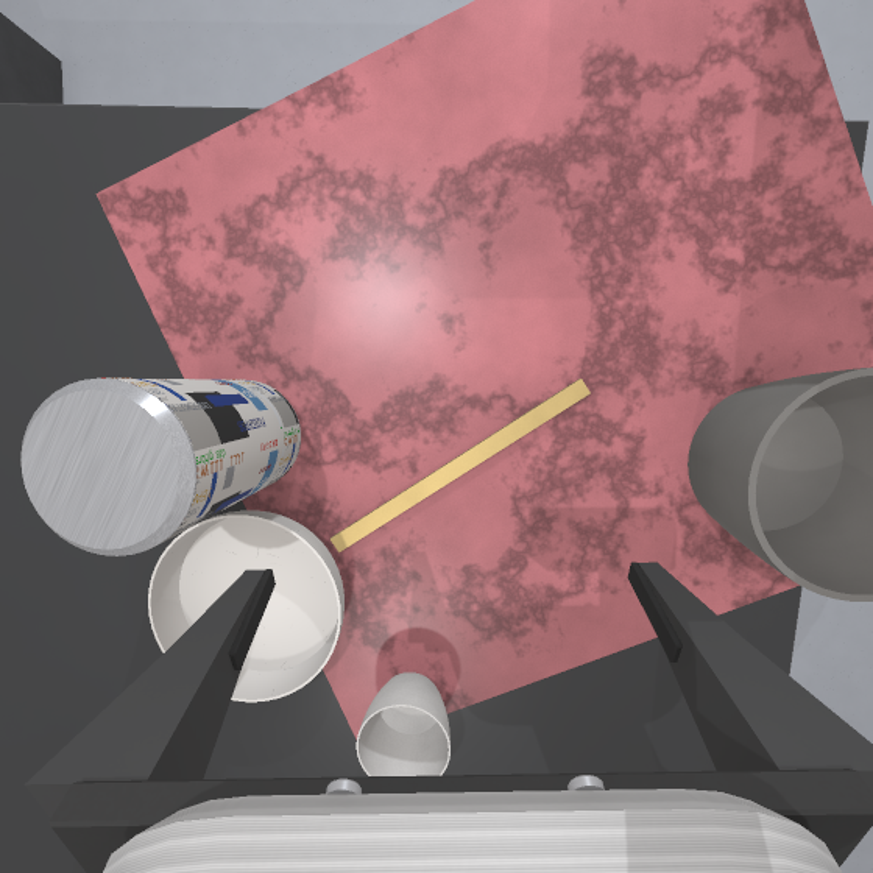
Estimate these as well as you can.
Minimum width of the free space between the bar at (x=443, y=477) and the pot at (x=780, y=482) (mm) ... 65 millimetres
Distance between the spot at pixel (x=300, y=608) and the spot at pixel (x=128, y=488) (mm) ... 158 millimetres
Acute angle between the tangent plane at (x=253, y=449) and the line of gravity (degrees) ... 0°
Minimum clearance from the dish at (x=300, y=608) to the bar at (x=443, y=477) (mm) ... 5 millimetres
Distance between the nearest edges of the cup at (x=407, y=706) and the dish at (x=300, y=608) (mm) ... 36 millimetres
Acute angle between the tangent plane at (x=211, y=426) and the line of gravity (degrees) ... 0°
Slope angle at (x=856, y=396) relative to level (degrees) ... 83°
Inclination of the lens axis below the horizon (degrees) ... 83°
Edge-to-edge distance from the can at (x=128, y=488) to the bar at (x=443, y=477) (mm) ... 48 millimetres
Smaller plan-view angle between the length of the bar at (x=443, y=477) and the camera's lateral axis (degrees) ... 33°
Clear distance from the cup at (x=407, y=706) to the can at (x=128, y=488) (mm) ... 139 millimetres
